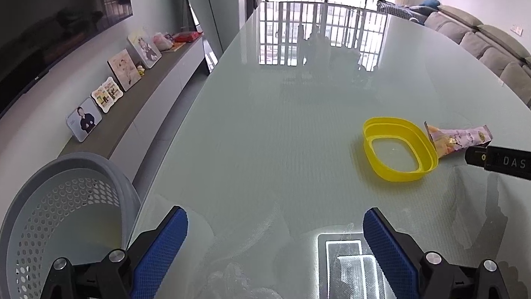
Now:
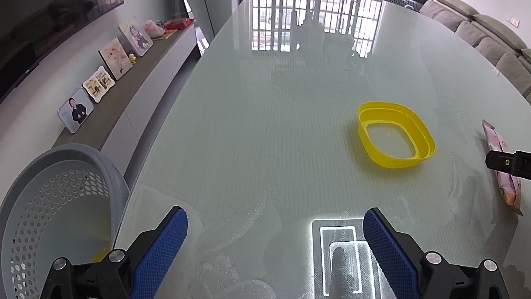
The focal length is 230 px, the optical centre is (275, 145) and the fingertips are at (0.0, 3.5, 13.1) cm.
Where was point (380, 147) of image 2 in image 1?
[384, 161]
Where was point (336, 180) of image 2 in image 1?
[342, 194]
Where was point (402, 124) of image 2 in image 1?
[407, 139]
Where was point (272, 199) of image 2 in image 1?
[281, 211]
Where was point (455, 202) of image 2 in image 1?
[457, 213]
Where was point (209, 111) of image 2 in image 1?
[220, 124]
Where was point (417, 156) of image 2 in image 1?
[420, 169]
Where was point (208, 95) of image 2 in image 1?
[218, 109]
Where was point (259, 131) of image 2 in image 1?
[268, 144]
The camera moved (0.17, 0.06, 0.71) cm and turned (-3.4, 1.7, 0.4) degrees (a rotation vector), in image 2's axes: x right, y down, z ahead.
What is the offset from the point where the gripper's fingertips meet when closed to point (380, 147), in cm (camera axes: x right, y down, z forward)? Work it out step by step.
Same point in image 1: (384, 161)
Lens distortion: small
Corrected for the turn = (384, 161) rotated by (3.4, -1.7, -0.4) degrees = (376, 146)
Disparity in x = 376 − 380 = -4 px, too small to triangulate
Depth ≈ 18.8 cm
Right of the camera ≈ 9.2 cm
Down from the camera ≈ 0.2 cm
Offset = (right, down, depth) − fingertips = (9.2, 0.2, 18.8) − (0.0, 3.5, 13.1) = (9.2, -3.3, 5.7) cm
Between the fingers? no
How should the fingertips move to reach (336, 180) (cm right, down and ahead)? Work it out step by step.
Same point in image 1: (342, 194)
Lens distortion: small
Corrected for the turn = (342, 194) rotated by (3.4, -1.7, -0.4) degrees = (334, 179)
Disparity in x = 334 − 336 = -2 px, too small to triangulate
Depth ≈ 16.8 cm
Right of the camera ≈ 4.6 cm
Down from the camera ≈ 2.6 cm
Offset = (right, down, depth) − fingertips = (4.6, 2.6, 16.8) − (0.0, 3.5, 13.1) = (4.6, -0.9, 3.7) cm
Between the fingers? no
